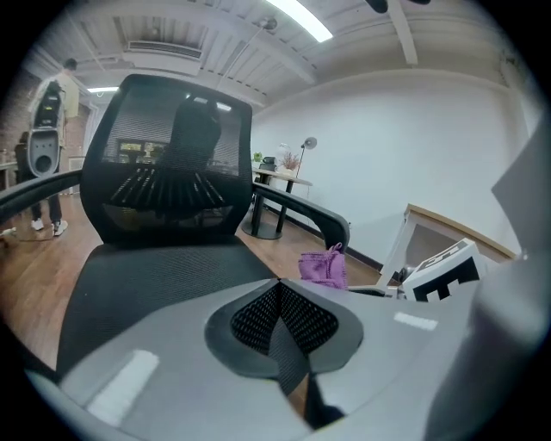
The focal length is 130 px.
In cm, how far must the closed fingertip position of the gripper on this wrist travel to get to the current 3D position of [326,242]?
16.0

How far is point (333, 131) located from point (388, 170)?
1.021 m

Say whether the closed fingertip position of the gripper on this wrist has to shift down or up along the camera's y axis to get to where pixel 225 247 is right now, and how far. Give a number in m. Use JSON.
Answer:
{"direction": "down", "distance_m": 0.043}

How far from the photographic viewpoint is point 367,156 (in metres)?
1.382

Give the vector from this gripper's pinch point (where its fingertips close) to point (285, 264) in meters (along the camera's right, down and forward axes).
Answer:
(0.075, 0.372, 0.993)

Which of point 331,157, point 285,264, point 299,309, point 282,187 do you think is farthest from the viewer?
point 282,187

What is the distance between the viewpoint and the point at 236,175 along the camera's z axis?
0.386m

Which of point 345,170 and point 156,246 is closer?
point 156,246

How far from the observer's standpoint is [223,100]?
35.7 cm

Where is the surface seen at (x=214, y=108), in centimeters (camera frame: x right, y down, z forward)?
(-20.5, -36.2, 33.9)

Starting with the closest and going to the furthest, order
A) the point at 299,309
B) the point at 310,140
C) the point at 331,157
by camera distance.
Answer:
the point at 299,309 → the point at 310,140 → the point at 331,157

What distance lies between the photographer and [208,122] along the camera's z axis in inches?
12.95

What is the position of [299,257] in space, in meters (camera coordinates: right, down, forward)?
(0.233, 0.416, 1.260)

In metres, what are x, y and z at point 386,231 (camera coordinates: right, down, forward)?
(1.286, 0.170, 1.235)

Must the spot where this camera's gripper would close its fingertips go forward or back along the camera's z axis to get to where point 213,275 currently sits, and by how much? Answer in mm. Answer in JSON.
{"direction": "forward", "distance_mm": 159}

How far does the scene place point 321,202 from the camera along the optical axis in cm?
192.1

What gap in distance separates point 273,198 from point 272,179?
260.9 centimetres

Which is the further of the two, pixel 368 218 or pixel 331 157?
pixel 331 157

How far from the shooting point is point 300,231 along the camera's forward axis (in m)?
2.058

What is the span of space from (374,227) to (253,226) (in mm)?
1458

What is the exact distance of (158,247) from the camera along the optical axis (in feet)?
0.914

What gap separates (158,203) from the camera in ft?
0.902

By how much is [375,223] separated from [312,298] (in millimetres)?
1723

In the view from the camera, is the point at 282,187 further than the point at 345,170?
Yes

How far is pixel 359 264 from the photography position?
1.343 m

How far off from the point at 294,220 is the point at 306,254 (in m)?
2.190

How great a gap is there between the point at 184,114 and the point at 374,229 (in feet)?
6.130
